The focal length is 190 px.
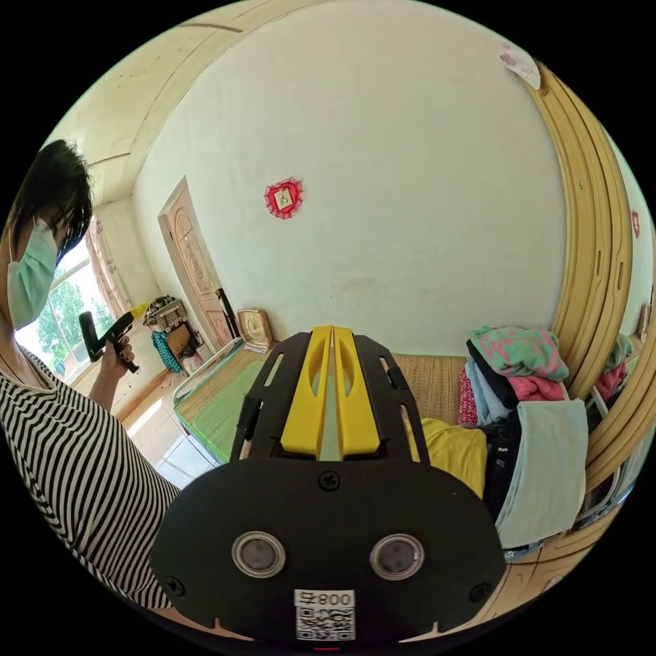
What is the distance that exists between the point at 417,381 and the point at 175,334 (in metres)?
2.71

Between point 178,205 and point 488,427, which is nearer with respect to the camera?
point 488,427

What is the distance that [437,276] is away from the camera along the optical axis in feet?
2.48

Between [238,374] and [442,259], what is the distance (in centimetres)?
136.1

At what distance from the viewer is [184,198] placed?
3.851 feet

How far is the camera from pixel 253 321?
1385 millimetres

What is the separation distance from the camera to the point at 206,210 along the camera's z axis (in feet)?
3.52

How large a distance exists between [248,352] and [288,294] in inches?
23.77

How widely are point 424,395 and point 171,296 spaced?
2.96m

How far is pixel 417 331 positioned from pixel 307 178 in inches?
36.60

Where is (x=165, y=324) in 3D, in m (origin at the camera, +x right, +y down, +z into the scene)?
(-1.991, -0.135, 1.805)

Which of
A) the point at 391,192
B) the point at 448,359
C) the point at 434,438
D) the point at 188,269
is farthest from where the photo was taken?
the point at 188,269

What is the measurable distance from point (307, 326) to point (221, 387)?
71.4cm

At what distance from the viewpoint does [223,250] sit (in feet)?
3.99

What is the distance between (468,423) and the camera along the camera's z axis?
54.2cm

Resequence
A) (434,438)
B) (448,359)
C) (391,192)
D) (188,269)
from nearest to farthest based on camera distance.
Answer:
(434,438)
(391,192)
(448,359)
(188,269)

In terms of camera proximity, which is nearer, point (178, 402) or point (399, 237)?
point (399, 237)

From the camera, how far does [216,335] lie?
2.20 meters

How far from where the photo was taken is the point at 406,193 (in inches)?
24.50

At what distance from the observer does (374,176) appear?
631mm

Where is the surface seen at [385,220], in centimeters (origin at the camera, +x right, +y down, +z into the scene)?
(22.5, -48.9, 72.3)

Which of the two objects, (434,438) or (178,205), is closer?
(434,438)

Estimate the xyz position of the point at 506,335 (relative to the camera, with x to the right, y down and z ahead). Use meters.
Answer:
(0.579, 0.001, 0.487)
